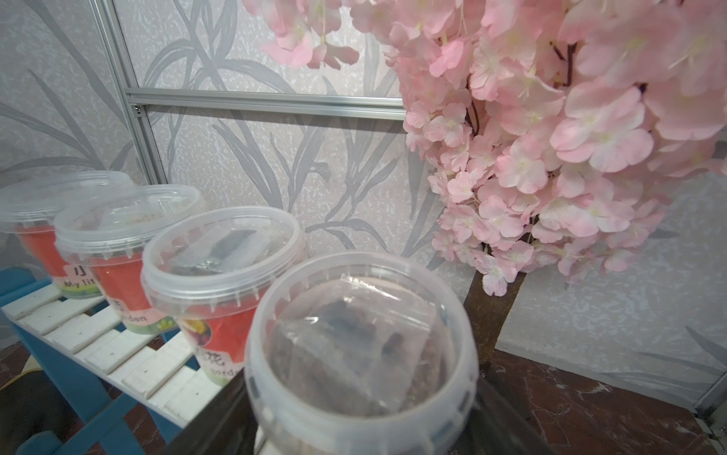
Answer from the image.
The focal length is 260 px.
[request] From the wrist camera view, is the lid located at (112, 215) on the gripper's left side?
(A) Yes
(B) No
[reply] (A) Yes
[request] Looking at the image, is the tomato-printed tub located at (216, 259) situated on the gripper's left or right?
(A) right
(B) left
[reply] (B) left
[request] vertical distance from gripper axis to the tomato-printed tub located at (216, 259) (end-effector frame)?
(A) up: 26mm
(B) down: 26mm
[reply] (A) up: 26mm
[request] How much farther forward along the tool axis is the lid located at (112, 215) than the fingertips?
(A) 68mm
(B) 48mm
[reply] (A) 68mm
